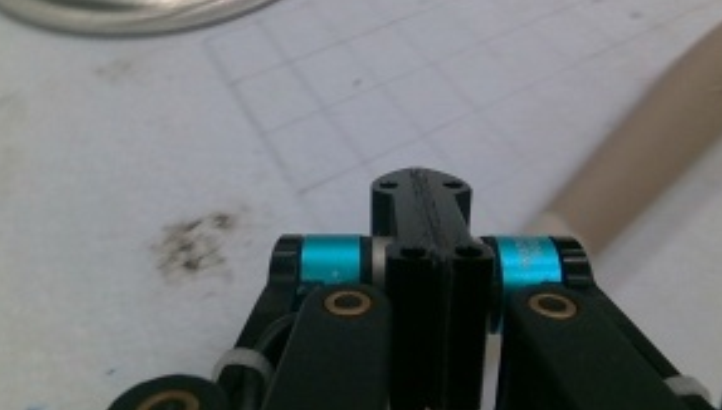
Tell me the distance from the viewpoint to pixel [398, 318]. 7.4cm
What's the length of the vector from pixel [179, 94] to pixel [303, 333]? 12.5cm
What depth would a depth sensor at the camera report for pixel [303, 333]? 6.1cm
distance from camera to pixel [44, 91]? 16.6cm
